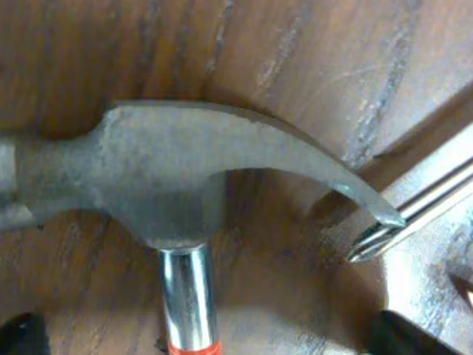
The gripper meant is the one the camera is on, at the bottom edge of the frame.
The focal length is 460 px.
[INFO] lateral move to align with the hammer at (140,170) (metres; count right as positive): -0.009
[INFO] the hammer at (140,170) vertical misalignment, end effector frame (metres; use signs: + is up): +0.043
